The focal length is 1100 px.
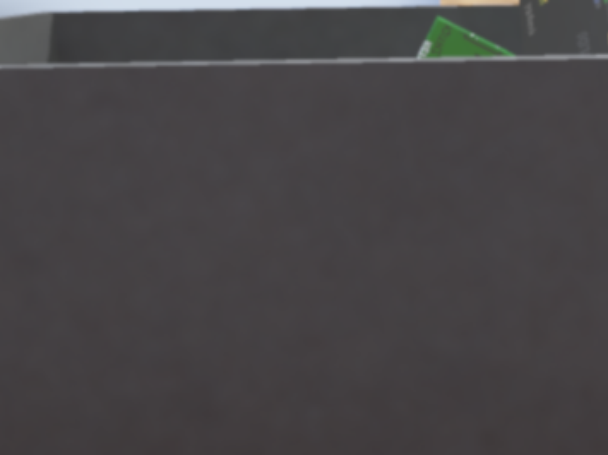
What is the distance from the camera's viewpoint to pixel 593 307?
0.325 m

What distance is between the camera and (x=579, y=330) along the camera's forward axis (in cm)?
32.8

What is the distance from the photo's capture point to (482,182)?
0.320 meters

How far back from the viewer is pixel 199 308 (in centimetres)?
33.9

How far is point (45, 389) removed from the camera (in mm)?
351

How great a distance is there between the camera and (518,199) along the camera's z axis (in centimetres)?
32.0
